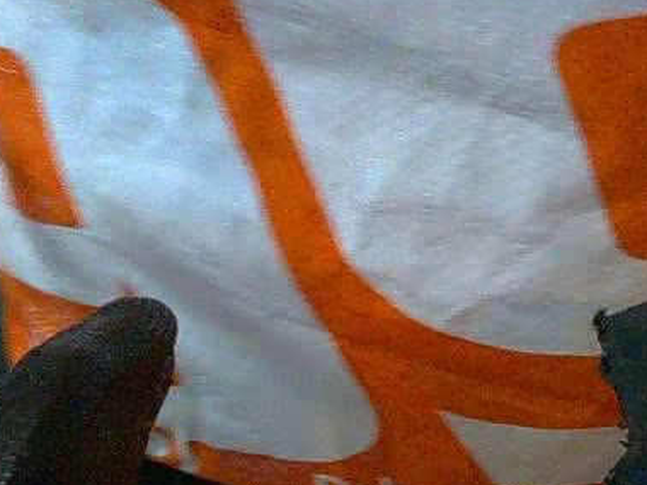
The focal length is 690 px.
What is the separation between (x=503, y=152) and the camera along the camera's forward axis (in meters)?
0.14

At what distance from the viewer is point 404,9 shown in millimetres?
131

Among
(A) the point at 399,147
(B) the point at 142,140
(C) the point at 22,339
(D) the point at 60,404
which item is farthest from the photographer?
(C) the point at 22,339

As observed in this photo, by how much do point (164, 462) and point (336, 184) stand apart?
17.4 cm

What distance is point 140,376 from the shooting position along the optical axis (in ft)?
0.28

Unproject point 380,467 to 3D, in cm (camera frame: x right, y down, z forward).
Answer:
(2.0, 7.8, 23.8)

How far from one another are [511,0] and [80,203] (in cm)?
14.1

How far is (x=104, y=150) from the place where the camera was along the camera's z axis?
0.20m

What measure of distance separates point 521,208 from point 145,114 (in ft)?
0.33

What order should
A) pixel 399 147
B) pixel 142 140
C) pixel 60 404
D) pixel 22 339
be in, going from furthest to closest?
pixel 22 339, pixel 142 140, pixel 399 147, pixel 60 404

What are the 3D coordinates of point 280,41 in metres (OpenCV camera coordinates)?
(-0.009, -0.043, 0.147)

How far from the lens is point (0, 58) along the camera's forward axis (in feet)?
0.64

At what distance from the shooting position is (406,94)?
0.466 ft

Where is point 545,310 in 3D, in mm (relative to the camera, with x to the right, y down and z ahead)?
(55, 17, 168)

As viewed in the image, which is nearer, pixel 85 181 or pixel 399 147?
pixel 399 147

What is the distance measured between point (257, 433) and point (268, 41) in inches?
5.80

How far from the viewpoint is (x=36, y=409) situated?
6.8cm

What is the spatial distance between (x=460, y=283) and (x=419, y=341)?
0.03 meters

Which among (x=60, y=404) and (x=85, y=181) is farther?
(x=85, y=181)

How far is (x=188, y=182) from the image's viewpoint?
0.19 meters

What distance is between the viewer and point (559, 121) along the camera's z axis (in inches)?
5.36

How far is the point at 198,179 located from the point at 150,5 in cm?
4.6
